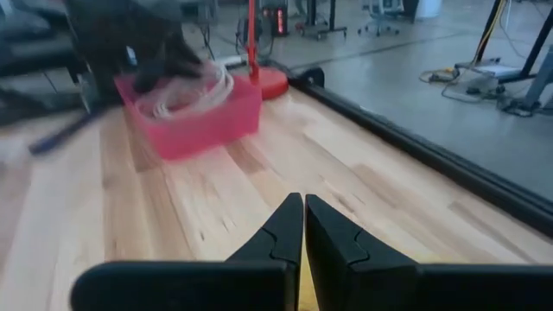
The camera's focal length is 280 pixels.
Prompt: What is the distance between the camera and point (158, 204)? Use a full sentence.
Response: In this image, the depth of point (158, 204) is roughly 33 centimetres.

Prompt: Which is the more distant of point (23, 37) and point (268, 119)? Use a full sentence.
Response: Comparing point (268, 119) and point (23, 37), the more distant object is point (23, 37).

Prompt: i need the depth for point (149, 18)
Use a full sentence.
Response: Relative to the camera, point (149, 18) sits at a depth of 43 centimetres.

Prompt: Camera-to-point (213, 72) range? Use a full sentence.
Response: Relative to the camera, point (213, 72) sits at a depth of 51 centimetres.

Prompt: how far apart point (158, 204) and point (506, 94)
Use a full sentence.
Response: Point (158, 204) and point (506, 94) sit about 325 centimetres from each other.

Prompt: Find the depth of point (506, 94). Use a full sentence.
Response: The distance from the camera to point (506, 94) is 258 centimetres.

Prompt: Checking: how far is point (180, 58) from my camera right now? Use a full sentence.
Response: The picture puts point (180, 58) at a depth of 48 centimetres.

